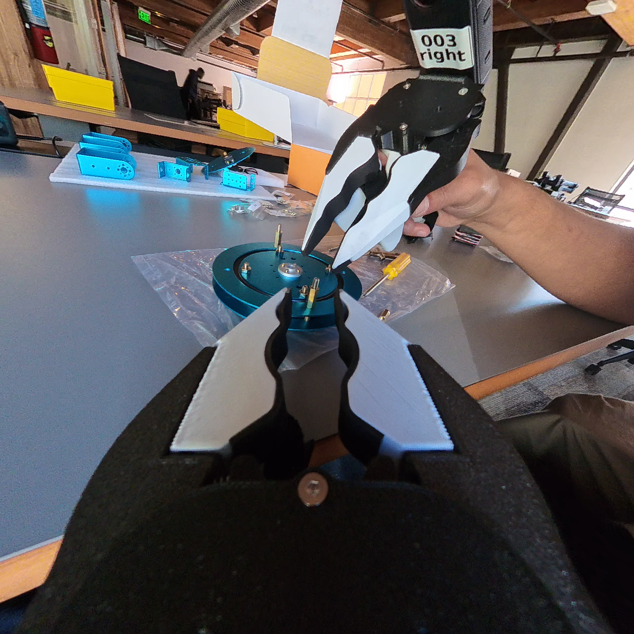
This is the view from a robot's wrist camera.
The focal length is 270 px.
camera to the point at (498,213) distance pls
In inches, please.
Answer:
10.7 inches
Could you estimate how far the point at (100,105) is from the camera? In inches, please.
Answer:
44.3 inches
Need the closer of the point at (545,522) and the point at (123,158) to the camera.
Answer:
the point at (545,522)
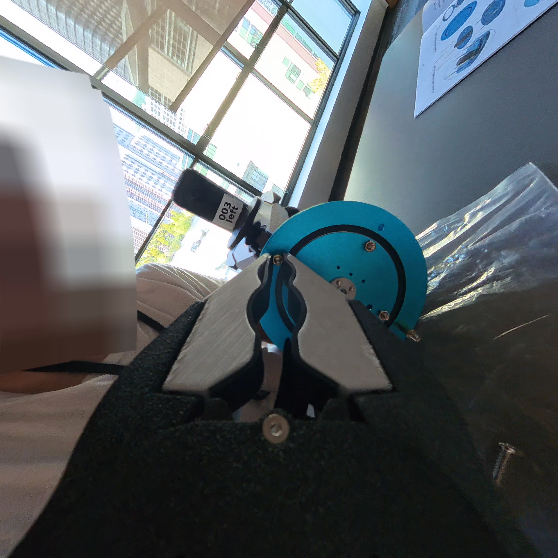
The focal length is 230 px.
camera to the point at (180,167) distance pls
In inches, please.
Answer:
73.9 inches
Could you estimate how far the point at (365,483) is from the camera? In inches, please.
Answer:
1.7 inches
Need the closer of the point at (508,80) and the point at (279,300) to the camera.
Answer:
the point at (279,300)
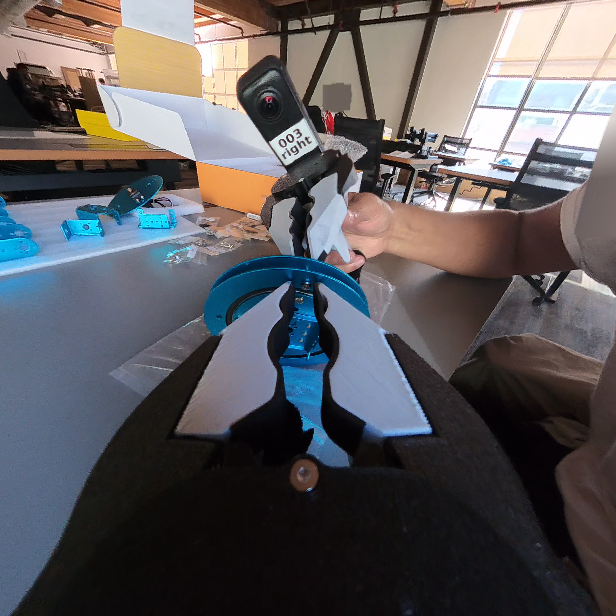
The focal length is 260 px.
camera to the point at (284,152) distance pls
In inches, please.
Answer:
10.1 inches
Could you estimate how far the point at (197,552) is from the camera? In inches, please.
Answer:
1.6 inches
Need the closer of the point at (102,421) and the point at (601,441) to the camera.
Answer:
the point at (102,421)
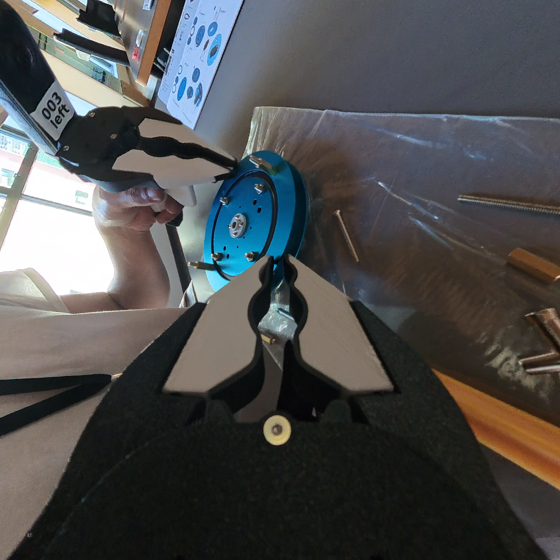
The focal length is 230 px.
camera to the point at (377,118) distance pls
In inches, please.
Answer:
5.6 inches
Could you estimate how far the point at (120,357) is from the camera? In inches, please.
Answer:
10.0 inches
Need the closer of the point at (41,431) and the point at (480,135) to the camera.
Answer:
the point at (480,135)
